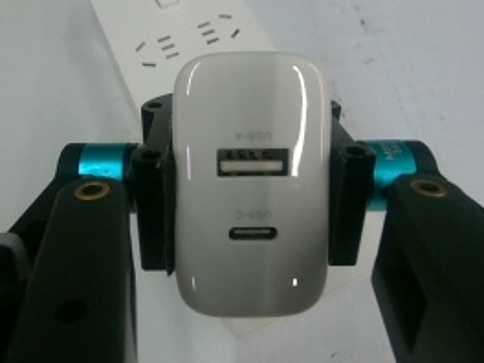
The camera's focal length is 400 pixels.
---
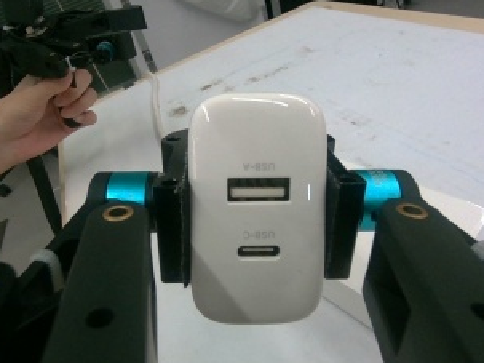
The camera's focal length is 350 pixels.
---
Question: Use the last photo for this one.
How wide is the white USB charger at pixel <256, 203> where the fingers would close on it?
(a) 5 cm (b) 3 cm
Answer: b

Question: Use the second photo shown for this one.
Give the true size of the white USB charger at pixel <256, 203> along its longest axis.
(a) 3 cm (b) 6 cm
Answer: b

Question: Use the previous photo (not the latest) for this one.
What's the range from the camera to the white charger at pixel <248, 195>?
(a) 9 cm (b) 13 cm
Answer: a

